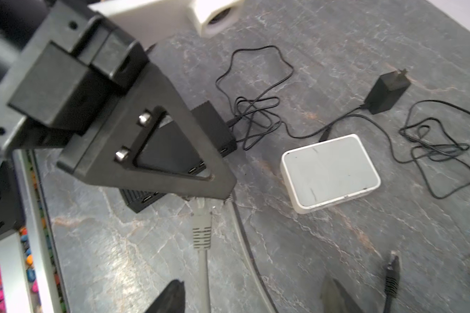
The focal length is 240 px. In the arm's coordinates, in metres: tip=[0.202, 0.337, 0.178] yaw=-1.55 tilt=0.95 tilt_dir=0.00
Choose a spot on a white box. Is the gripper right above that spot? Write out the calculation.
White box: pixel (330, 172)
Spot straight below the gripper: (247, 291)
Gap right in the picture ≈ 0.096 m
Gap up in the picture ≈ 0.114 m
Picture right, in the arm's axes = (cos(yaw), sin(yaw)) = (cos(-1.55), sin(-1.55)) = (0.021, -1.000)
Picture up, in the arm's axes = (-sin(yaw), cos(yaw)) = (1.000, 0.021)
Move = gap right × picture right + gap up × picture up = 0.096 × (0.021, -1.000) + 0.114 × (1.000, 0.021) = (0.116, -0.094) m
New position = tip + move = (0.202, 0.337) + (0.116, -0.094) = (0.318, 0.243) m
Length of the move = √(0.116² + (-0.094)²) = 0.149 m
Lined up (within 0.02 m)? 0.149 ≥ 0.02, so no
